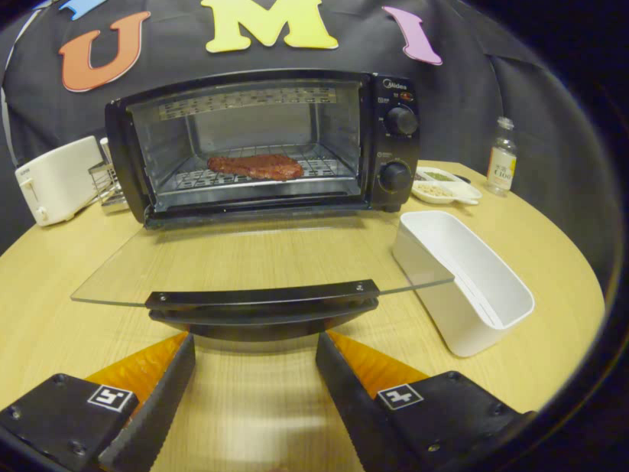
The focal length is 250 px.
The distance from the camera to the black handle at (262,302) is 0.107 metres.
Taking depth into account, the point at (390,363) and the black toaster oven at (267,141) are 0.423 metres apart.
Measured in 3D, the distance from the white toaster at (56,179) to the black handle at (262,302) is 0.481 metres.
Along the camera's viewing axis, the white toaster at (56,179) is 0.242 metres out.
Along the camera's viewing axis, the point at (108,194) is 0.347 metres out.
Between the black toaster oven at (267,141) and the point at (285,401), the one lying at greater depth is the black toaster oven at (267,141).
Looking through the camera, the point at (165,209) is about 0.240 metres away.
